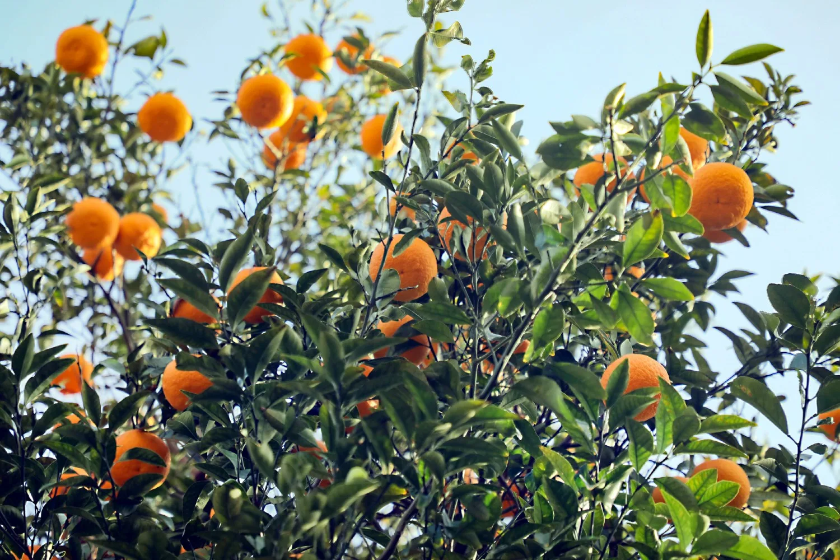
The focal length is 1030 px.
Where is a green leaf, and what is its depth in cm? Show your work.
Pixel: (709, 448)
Opposite edges: (677, 447), (746, 453)
Apparent size = √((746 − 677)² + (453 − 447)²) = 69 px
Actual size ≈ 7.2 cm
Depth = focal length × actual size ÷ apparent size = 1030 × 7.2 ÷ 69 = 107.5 cm
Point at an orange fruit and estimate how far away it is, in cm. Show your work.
Pixel: (639, 378)
Opposite edges: (623, 355), (658, 405)
Apparent size = √((658 − 623)² + (405 − 355)²) = 61 px
Actual size ≈ 7.1 cm
Depth = focal length × actual size ÷ apparent size = 1030 × 7.1 ÷ 61 = 119.9 cm
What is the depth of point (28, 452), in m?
1.202
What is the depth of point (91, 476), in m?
1.163
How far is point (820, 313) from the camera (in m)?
1.270
